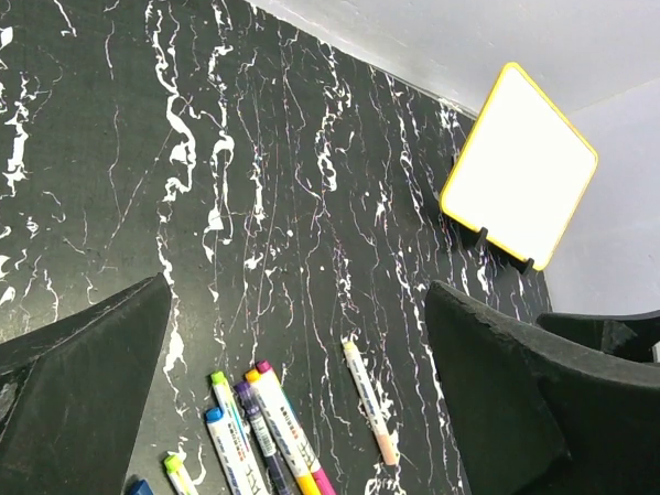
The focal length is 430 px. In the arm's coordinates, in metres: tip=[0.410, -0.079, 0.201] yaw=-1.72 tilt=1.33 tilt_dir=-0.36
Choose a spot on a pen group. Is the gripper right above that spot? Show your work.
Pen group: pixel (267, 407)
Spot straight below the gripper: (108, 340)
Gap right in the image ~ 0.123 m
Gap up in the image ~ -0.040 m
Image right, in the arm's axes = (cos(yaw), sin(yaw)) = (cos(-1.72), sin(-1.72)) = (-0.149, -0.989)
Image up, in the arm's axes = (-sin(yaw), cos(yaw)) = (0.989, -0.149)
Move = gap right * image right + gap up * image up = 0.123 * (-0.149, -0.989) + (-0.040) * (0.989, -0.149) = (-0.058, -0.116) m
Goal = tip + move = (0.410, -0.079) + (-0.058, -0.116) = (0.352, -0.195) m
Length of the move = sqrt((-0.058)**2 + (-0.116)**2) = 0.130 m
Lined up (within 0.02 m)? 0.130 >= 0.02, so no
